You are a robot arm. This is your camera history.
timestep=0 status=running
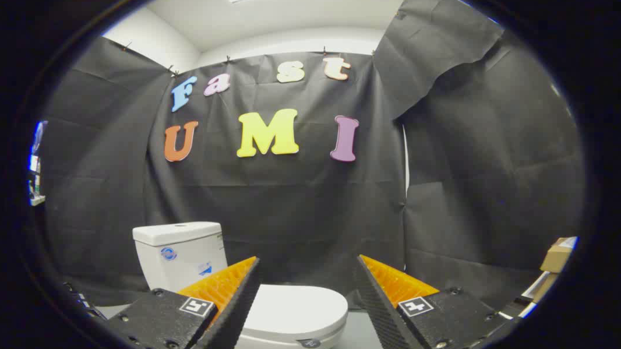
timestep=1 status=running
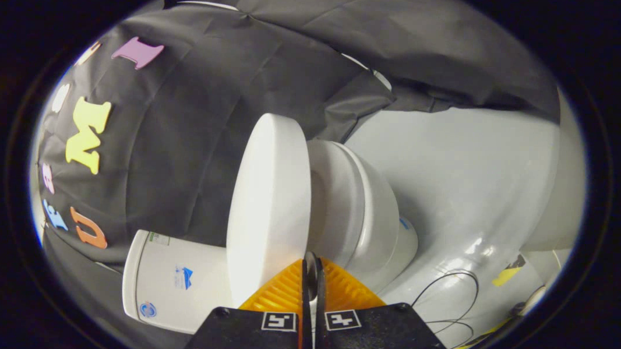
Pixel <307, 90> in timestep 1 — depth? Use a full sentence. Seen from the camera, pixel <307, 90> in timestep 1 lies at a depth of 82.7 cm.
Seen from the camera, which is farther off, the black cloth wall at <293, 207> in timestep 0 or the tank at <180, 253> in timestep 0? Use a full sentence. Depth comparison of the black cloth wall at <293, 207> in timestep 0 and the tank at <180, 253> in timestep 0: the farther is the black cloth wall.
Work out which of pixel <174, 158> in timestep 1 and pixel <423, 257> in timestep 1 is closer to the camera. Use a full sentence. For pixel <174, 158> in timestep 1 versus pixel <423, 257> in timestep 1, closer to the camera is pixel <423, 257> in timestep 1.
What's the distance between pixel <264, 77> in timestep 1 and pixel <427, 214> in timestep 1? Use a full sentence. Pixel <427, 214> in timestep 1 lies at a distance from pixel <264, 77> in timestep 1 of about 89.1 cm.
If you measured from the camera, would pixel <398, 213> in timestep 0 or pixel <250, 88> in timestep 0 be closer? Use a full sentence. Measured from the camera, the closer of pixel <398, 213> in timestep 0 and pixel <250, 88> in timestep 0 is pixel <398, 213> in timestep 0.
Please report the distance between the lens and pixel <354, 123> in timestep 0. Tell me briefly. Pixel <354, 123> in timestep 0 is at a depth of 110.3 cm.
